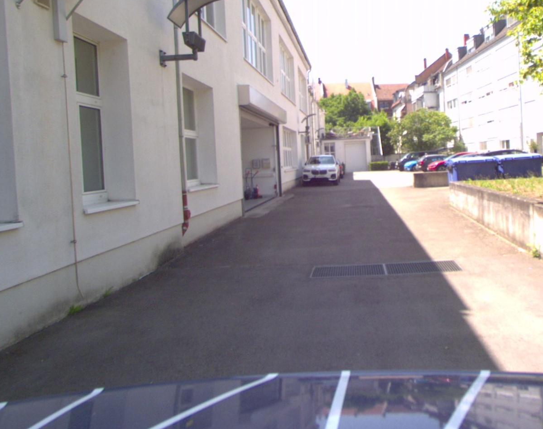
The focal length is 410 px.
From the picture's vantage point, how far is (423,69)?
2599 inches

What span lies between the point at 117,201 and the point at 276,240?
12.2 ft

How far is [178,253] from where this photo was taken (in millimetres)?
7656

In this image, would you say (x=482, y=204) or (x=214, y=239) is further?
(x=214, y=239)

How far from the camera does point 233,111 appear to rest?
11.4 m

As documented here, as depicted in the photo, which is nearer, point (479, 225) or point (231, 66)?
point (479, 225)

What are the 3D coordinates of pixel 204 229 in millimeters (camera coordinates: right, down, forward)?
(-1318, 283, 9410)

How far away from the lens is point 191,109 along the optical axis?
976cm

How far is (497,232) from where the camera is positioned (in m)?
6.98

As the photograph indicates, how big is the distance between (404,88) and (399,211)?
6796 cm

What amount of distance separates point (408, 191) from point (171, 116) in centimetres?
1168

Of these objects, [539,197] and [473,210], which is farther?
[473,210]

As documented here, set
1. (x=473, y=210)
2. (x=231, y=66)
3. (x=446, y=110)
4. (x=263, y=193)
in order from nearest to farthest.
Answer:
(x=473, y=210)
(x=231, y=66)
(x=263, y=193)
(x=446, y=110)

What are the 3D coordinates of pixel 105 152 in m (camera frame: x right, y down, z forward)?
(-2.20, -0.88, 6.15)

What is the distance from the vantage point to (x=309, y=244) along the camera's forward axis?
847 centimetres

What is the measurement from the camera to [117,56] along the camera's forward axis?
595 centimetres

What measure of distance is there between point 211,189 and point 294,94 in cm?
1490

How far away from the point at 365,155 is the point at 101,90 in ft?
141

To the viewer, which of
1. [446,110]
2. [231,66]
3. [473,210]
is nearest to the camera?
[473,210]

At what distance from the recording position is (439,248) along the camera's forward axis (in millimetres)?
6961

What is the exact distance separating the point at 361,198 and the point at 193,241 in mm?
8472

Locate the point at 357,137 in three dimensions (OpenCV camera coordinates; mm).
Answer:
(10054, -8685, 45604)

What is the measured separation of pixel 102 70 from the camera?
236 inches
